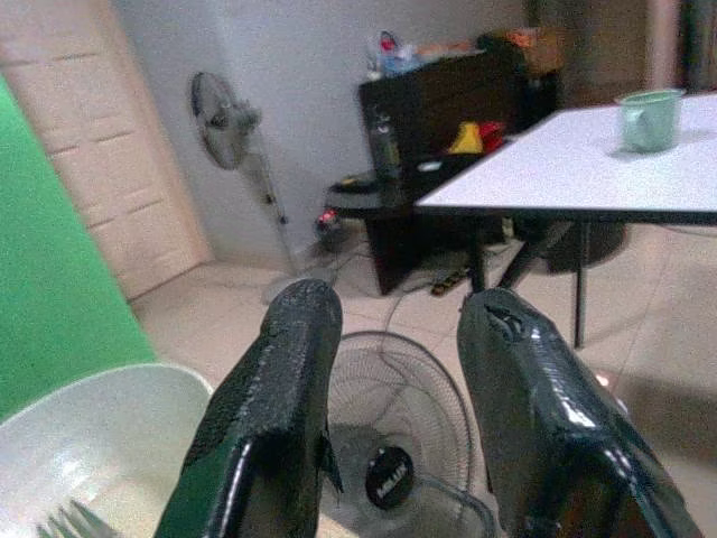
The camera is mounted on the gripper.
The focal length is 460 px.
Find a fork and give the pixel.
(66, 520)
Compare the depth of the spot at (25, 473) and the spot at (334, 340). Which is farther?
The spot at (25, 473)
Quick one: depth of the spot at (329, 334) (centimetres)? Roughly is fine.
8 centimetres
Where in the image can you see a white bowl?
(78, 447)
